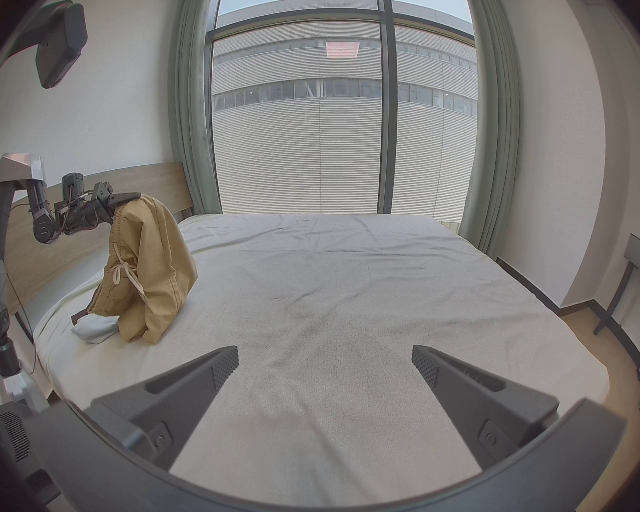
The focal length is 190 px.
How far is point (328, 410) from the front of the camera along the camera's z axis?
25.1 centimetres

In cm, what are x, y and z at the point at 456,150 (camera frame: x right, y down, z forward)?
(105.4, -81.0, 112.5)

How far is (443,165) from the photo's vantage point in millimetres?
1196

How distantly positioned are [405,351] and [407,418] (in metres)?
0.136

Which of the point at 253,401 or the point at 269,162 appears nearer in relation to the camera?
the point at 253,401

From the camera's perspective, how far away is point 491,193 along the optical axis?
110.0 centimetres

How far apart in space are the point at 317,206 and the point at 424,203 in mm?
870

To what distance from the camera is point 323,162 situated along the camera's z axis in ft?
4.534

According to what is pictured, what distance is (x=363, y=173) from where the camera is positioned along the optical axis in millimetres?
1403

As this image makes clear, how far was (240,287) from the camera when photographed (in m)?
0.567

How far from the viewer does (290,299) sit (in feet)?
1.680

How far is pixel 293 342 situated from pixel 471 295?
1.771ft

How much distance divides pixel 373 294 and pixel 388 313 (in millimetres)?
84

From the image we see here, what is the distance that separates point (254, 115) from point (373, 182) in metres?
1.112

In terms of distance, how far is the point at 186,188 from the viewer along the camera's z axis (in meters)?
1.331

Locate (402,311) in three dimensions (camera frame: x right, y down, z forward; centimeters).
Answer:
(21.0, 14.2, 44.4)

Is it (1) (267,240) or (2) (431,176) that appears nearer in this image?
(1) (267,240)

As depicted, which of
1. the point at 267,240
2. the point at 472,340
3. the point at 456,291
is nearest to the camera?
the point at 472,340

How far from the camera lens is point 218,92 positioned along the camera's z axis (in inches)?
45.08

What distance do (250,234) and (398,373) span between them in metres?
0.922

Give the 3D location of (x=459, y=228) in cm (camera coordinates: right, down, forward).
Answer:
(117.1, -23.2, 133.9)

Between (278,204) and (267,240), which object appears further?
(278,204)

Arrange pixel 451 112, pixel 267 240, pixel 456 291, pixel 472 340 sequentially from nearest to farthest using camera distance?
1. pixel 472 340
2. pixel 456 291
3. pixel 267 240
4. pixel 451 112
